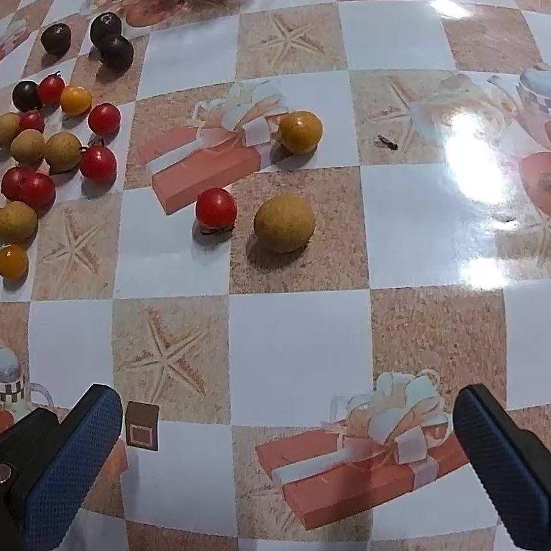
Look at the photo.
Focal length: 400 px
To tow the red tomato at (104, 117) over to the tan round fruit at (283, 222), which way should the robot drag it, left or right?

right

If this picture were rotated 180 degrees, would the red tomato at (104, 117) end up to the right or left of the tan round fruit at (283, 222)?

right

